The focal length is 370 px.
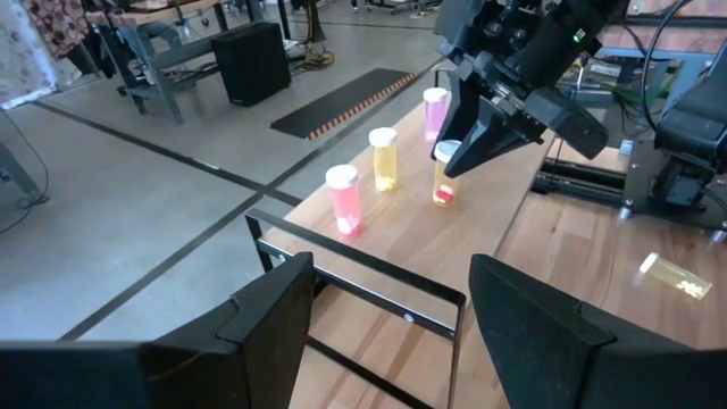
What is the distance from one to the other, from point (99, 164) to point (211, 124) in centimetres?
86.2

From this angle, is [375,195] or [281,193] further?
[281,193]

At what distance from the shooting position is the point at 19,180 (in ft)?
7.494

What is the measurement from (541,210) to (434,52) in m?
3.819

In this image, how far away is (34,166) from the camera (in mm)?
2741

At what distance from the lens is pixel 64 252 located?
1.929 metres

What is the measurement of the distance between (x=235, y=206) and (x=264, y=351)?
2.181 meters

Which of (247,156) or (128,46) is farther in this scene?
(128,46)

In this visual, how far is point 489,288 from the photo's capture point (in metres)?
0.094

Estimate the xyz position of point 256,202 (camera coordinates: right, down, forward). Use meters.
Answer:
(-0.635, -0.026, 2.131)

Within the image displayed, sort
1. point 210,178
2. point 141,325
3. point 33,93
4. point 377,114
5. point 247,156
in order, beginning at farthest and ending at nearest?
point 33,93 → point 377,114 → point 247,156 → point 210,178 → point 141,325

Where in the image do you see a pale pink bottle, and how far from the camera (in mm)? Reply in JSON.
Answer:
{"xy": [435, 111], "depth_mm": 437}

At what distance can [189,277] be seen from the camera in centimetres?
170.5

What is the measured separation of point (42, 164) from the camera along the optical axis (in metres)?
2.766

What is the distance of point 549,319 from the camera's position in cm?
7.0

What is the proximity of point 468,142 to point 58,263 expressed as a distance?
2.304 metres

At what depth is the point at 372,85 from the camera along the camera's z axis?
3.402m

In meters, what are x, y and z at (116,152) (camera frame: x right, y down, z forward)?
(-1.915, -0.418, 2.800)
